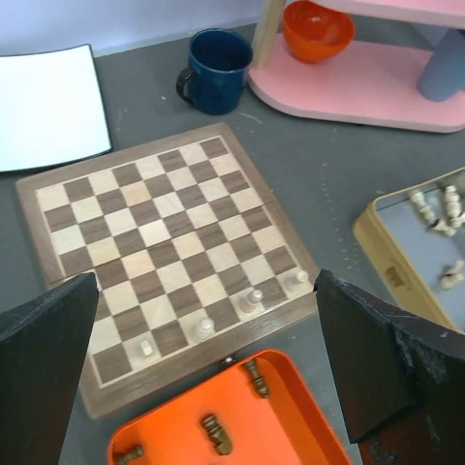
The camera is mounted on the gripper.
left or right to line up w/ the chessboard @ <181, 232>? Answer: left
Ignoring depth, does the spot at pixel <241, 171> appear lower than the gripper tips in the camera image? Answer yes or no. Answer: no
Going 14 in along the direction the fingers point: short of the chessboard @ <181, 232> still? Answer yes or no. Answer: no
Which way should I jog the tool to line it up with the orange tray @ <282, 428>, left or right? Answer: right
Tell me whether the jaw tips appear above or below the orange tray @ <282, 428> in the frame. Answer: above
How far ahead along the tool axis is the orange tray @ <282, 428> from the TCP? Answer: roughly 0.014 m
